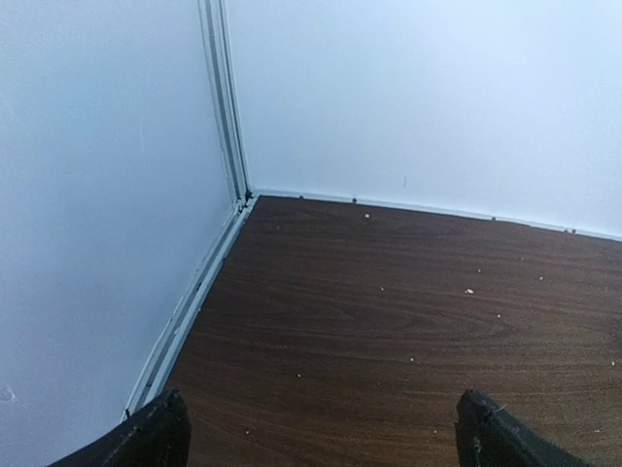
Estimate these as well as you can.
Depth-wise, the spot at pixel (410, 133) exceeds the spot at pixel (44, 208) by 28.5 centimetres.
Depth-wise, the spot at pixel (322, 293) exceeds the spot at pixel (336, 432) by 13.8 centimetres.
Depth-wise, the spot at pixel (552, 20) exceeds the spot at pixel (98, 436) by 5.6 centimetres.
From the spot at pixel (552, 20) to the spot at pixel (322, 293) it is 53.4 centimetres.
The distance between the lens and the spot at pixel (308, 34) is 43.1 centimetres.
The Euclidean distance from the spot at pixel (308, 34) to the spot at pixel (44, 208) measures 42.3 centimetres.
